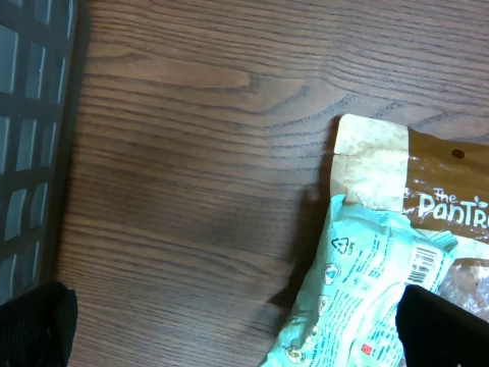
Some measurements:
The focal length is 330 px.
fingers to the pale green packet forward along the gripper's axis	0.074 m
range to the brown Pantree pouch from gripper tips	0.178 m
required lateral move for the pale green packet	Right
